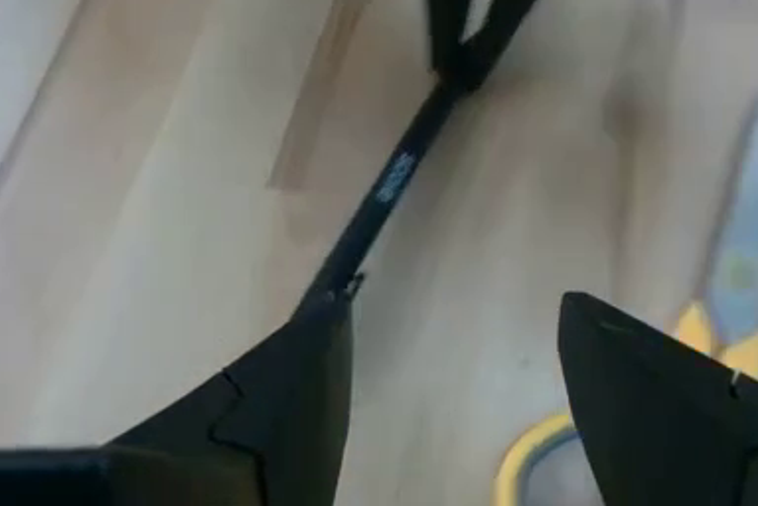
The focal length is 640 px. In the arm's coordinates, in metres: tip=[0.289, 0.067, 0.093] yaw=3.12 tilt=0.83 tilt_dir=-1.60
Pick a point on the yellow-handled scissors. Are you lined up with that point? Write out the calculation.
Yellow-handled scissors: at (721, 329)
Going straight down, the gripper lands at: (435, 414)
Gap right in the image ≈ 0.090 m
Gap up in the image ≈ 0.024 m
Image right, in the arm's axes = (cos(yaw), sin(yaw)) = (cos(3.12), sin(3.12)) = (-1.000, 0.022)
Image up, in the arm's axes = (-sin(yaw), cos(yaw)) = (-0.022, -1.000)
Move = gap right * image right + gap up * image up = 0.090 * (-1.000, 0.022) + 0.024 * (-0.022, -1.000) = (-0.091, -0.022) m
New position = tip + move = (0.289, 0.067) + (-0.091, -0.022) = (0.198, 0.045) m
Length of the move = sqrt((-0.091)^2 + (-0.022)^2) = 0.094 m
Lined up (within 0.02 m)? 0.094 >= 0.02, so no
